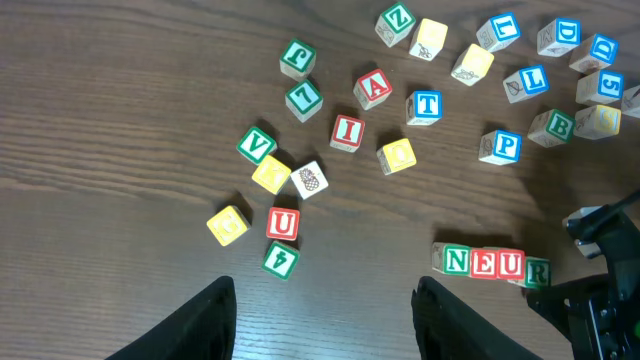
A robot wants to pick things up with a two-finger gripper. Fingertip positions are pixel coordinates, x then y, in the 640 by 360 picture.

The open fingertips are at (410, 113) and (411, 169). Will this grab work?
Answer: No

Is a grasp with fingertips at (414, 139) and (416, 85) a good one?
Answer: Yes

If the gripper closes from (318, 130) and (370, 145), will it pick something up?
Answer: Yes

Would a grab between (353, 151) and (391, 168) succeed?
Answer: No

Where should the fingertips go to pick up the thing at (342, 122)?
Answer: [[322, 130], [367, 143]]

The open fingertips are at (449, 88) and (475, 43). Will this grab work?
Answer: Yes

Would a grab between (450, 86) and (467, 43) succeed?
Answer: Yes

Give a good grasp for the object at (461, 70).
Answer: [[447, 57], [486, 79]]

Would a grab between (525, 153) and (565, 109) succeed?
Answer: Yes

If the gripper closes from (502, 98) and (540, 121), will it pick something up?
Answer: No

